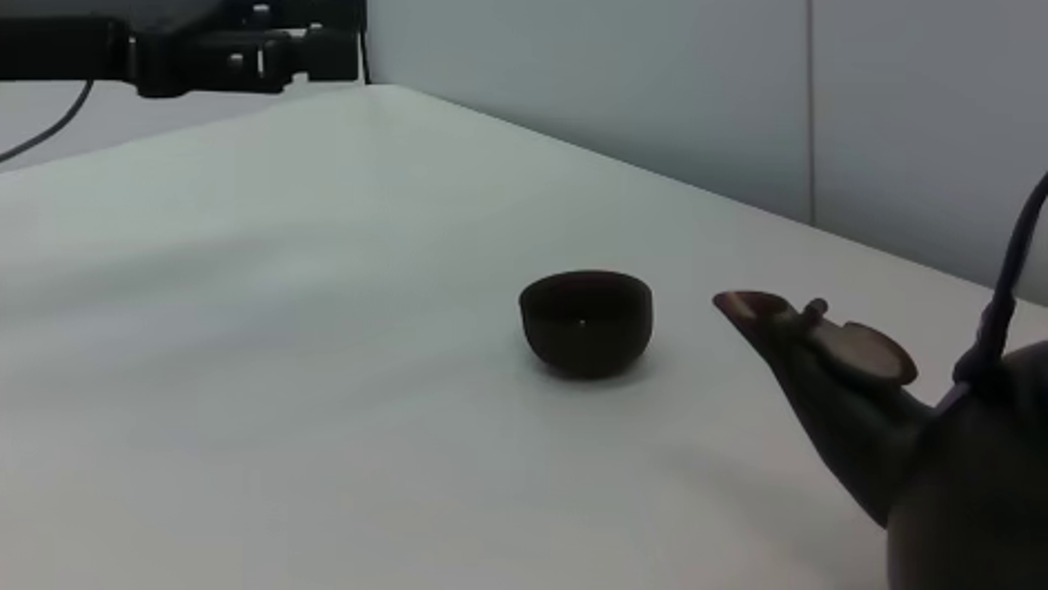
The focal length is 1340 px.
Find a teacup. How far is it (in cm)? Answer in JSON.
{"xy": [586, 321], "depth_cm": 50.9}
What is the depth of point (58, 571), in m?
0.434
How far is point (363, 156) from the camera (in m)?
0.827
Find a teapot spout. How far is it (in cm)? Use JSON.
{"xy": [811, 355], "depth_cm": 34.0}
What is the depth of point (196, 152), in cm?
87.1
